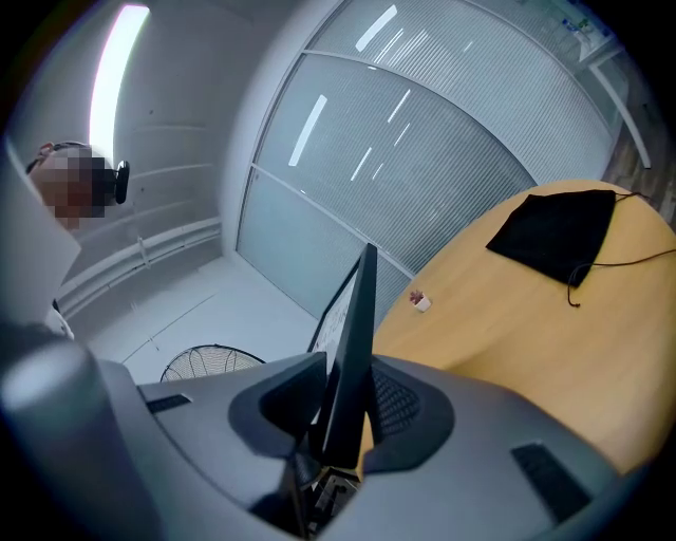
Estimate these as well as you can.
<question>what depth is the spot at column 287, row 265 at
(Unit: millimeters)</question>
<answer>1674 mm.</answer>
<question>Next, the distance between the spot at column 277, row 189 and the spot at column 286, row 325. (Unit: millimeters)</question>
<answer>1443 mm.</answer>
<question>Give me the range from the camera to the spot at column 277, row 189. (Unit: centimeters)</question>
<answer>130.6 cm.</answer>
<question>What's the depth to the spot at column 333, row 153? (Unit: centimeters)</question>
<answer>100.3 cm.</answer>
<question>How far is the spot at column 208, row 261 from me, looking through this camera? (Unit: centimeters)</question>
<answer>189.7 cm.</answer>
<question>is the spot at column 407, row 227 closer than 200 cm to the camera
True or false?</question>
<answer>True.</answer>
